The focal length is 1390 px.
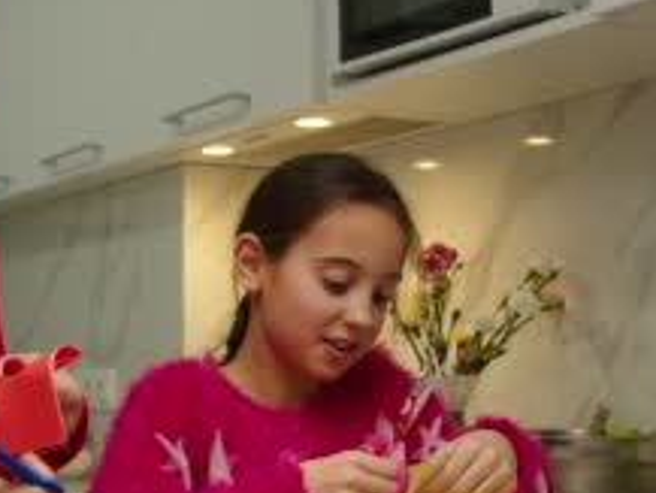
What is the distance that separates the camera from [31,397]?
0.86m

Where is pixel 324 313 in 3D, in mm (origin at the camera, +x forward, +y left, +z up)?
(1256, 3, -60)

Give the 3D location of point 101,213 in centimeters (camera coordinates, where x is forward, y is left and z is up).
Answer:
(284, 47, 7)

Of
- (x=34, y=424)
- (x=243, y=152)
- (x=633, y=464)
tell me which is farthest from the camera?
(x=243, y=152)

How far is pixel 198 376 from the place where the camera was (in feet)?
4.16

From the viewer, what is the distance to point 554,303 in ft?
6.40

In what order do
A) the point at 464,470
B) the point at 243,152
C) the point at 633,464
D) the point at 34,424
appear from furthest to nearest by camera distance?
the point at 243,152, the point at 633,464, the point at 464,470, the point at 34,424

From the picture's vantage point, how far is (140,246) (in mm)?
2679

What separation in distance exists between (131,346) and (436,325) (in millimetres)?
828

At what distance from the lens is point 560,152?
2001 millimetres

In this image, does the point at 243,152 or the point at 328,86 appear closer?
the point at 328,86

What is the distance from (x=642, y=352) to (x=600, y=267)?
134 millimetres

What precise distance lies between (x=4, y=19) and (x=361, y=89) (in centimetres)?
132

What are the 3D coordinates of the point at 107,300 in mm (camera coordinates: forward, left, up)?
(2800, 448, -110)

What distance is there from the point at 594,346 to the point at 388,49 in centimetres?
50

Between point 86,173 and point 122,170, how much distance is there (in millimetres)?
68

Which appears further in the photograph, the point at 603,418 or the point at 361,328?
the point at 603,418

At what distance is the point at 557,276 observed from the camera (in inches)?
77.6

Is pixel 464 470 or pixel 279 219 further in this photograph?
pixel 279 219

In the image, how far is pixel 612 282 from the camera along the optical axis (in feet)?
6.28

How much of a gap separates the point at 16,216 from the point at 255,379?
201cm

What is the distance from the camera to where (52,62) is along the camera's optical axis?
2700 millimetres

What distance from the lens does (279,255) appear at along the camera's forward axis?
4.35ft
